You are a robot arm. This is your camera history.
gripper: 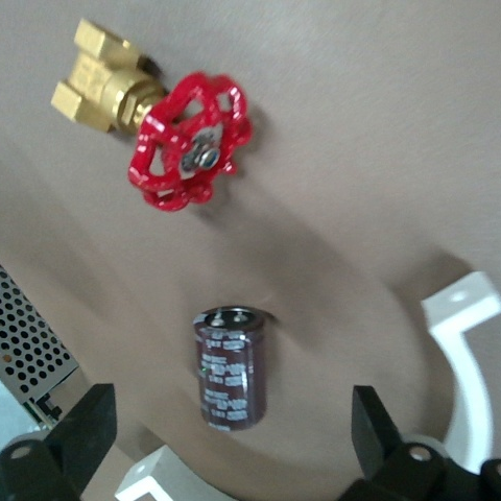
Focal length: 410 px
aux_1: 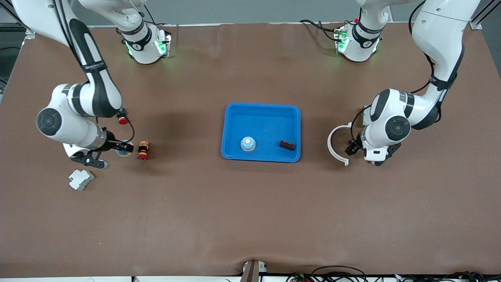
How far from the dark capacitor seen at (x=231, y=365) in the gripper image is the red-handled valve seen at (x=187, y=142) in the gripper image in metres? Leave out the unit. 0.088
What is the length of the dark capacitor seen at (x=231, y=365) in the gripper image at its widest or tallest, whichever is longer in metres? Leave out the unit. 0.052
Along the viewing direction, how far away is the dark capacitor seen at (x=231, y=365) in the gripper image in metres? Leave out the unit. 0.163
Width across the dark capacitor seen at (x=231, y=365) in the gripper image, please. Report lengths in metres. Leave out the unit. 0.027
